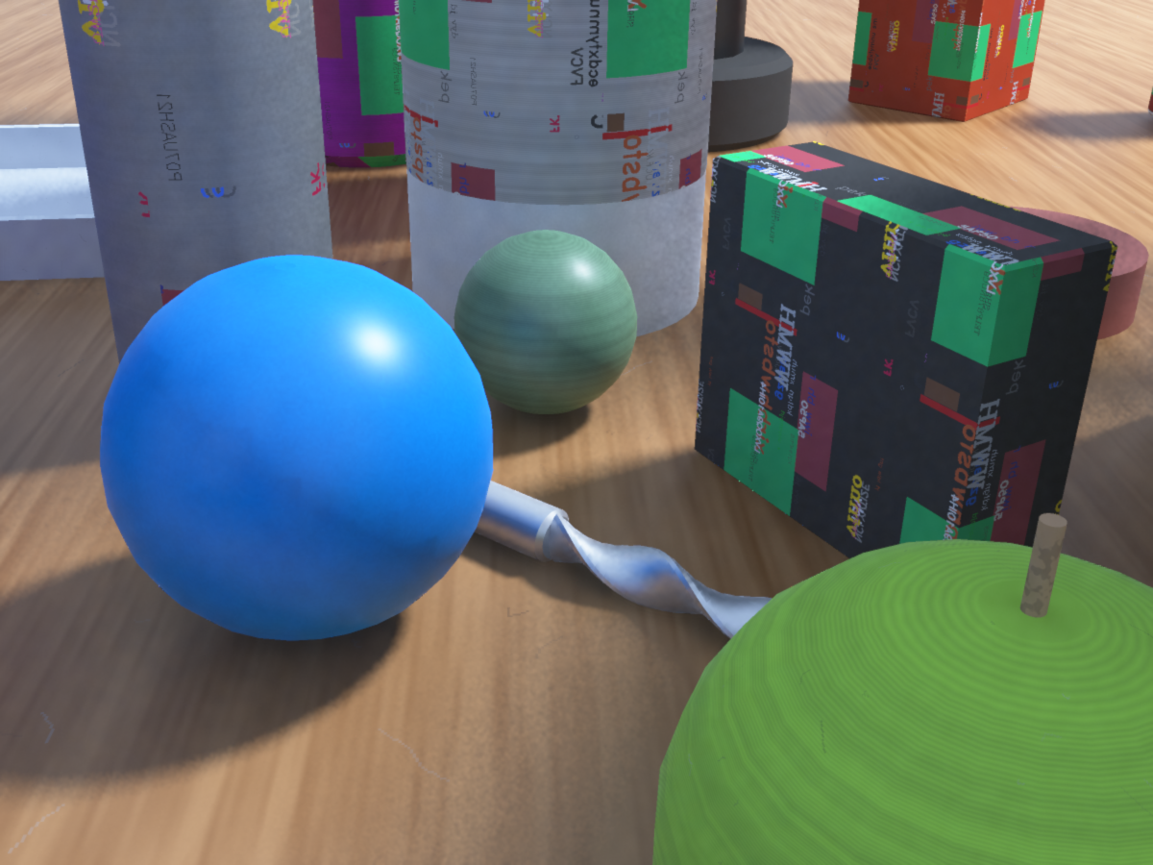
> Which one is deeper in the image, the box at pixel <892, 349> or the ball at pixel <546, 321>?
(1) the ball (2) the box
(1)
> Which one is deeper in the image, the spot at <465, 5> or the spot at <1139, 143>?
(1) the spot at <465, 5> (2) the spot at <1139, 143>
(2)
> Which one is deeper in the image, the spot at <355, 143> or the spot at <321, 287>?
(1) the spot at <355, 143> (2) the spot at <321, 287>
(1)
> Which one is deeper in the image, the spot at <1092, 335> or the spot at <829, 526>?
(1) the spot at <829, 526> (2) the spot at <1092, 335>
(1)
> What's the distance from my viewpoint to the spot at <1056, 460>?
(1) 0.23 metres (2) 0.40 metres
(1)
